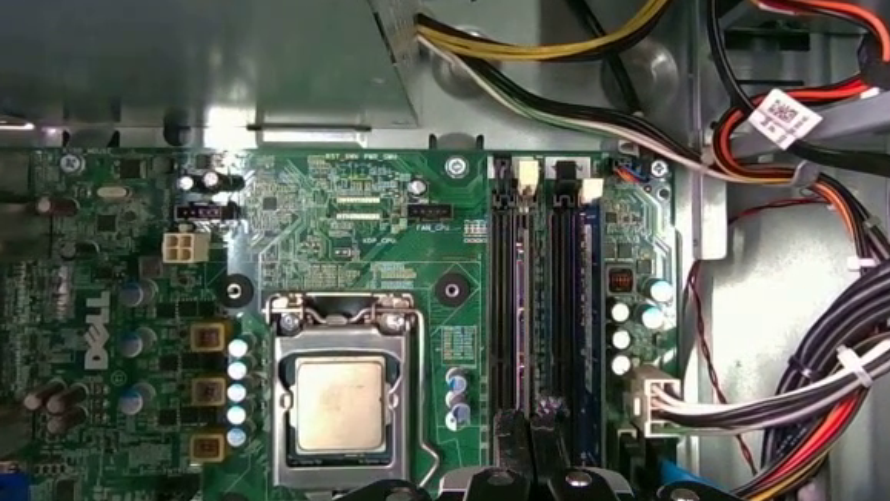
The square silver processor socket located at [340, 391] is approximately 3.0 centimetres in width.
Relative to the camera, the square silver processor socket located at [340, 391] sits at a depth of 20.5 centimetres.
